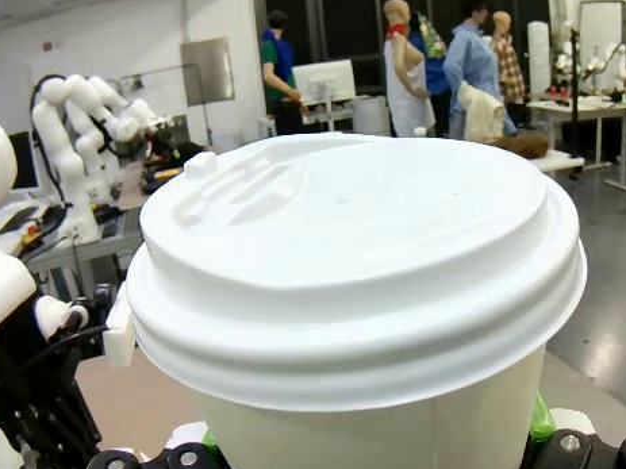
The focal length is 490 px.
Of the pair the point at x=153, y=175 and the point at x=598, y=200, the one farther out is the point at x=598, y=200.
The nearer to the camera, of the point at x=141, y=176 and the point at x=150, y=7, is the point at x=141, y=176.
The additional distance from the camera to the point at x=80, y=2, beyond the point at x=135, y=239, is 10.4ft.
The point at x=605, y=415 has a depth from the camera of 5.3ft.
